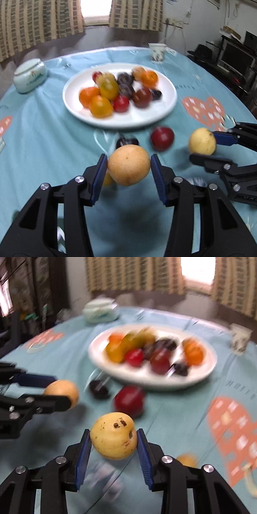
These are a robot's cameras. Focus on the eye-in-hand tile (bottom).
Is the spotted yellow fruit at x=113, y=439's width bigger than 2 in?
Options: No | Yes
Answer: No
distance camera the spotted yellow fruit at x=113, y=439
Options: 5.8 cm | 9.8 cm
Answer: 9.8 cm
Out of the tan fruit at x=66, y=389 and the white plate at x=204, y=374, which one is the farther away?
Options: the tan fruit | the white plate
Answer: the white plate
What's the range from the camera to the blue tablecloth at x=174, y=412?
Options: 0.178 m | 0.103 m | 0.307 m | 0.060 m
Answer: 0.178 m
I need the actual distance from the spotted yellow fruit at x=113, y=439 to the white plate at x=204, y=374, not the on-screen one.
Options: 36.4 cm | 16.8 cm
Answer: 16.8 cm
